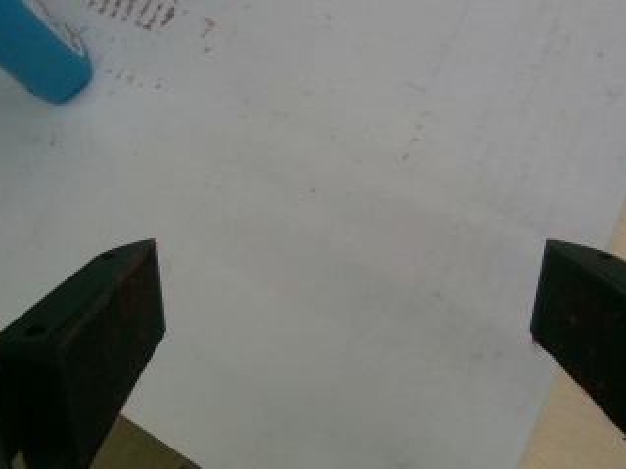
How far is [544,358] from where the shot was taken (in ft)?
0.787

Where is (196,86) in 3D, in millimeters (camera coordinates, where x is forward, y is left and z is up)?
(319, 88, 111)

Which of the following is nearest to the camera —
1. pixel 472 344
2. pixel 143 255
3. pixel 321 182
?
pixel 143 255

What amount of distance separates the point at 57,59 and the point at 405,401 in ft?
1.095

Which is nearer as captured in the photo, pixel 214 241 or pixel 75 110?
pixel 214 241

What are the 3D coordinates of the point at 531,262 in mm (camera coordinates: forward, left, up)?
(254, -129, -17)

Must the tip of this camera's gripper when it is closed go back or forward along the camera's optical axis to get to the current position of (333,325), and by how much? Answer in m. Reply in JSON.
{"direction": "forward", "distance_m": 0.148}

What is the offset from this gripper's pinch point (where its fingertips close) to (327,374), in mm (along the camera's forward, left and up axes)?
(141, -2, -77)

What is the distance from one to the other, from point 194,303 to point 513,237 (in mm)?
204

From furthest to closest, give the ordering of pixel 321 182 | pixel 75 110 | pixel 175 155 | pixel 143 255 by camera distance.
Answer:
1. pixel 75 110
2. pixel 175 155
3. pixel 321 182
4. pixel 143 255

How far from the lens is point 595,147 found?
26.6 cm

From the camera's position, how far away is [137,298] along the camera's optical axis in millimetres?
79

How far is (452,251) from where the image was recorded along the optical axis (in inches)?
10.31

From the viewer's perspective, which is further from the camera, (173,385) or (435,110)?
(435,110)

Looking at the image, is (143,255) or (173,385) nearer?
(143,255)

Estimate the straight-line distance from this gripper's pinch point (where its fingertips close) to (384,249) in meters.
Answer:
0.160

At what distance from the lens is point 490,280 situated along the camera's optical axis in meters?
0.255

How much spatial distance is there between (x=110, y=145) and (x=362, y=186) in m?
0.192

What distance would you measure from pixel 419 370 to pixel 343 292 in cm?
6.3

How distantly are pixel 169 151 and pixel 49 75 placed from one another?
0.348 feet

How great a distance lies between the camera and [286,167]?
0.292 meters

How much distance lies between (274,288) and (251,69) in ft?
0.541

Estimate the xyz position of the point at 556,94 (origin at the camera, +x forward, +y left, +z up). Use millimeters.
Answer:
(278, -158, 91)

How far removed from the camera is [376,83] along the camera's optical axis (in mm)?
298

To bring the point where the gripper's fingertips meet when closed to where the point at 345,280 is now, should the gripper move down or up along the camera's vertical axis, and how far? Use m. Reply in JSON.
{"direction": "down", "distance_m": 0.022}

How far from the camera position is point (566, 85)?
0.913 feet

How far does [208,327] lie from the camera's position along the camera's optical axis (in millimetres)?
271
